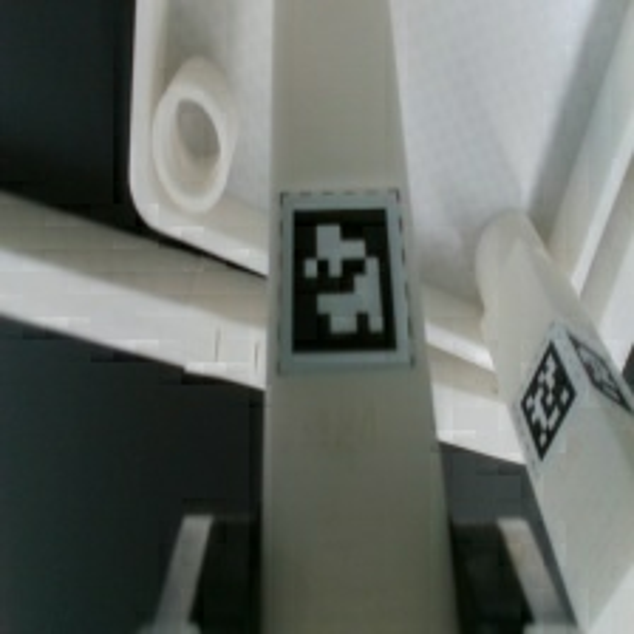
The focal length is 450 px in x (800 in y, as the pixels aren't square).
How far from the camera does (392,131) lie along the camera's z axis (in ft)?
0.326

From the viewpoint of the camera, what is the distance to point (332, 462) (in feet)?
0.256

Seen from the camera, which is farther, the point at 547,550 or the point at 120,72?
the point at 547,550

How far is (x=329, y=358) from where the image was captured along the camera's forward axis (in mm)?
83

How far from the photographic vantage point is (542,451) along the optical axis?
171 millimetres

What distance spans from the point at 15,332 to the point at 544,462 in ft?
0.909

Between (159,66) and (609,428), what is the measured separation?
0.199m

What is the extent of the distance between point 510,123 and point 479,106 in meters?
0.017

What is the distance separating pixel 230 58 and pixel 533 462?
164 mm

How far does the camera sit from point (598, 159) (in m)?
0.217

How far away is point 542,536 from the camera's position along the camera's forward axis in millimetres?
312

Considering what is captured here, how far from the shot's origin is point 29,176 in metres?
0.232

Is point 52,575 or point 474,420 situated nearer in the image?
point 474,420

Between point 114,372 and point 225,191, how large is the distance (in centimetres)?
9.9

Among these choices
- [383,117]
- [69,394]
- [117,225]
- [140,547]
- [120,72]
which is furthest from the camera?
[140,547]

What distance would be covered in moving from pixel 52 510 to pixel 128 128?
167 mm

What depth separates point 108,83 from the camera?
0.217 meters

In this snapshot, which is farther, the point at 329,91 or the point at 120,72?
the point at 120,72

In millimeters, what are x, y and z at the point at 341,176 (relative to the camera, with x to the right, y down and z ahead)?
(4, -16, 96)

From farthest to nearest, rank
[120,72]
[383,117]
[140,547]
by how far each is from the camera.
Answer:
[140,547] > [120,72] > [383,117]

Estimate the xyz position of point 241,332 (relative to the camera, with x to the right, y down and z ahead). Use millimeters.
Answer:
(-40, 6, 227)

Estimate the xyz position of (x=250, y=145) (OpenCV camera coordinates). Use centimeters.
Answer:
(-3.6, -4.7, 22.3)

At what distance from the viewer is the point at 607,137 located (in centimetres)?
21.4
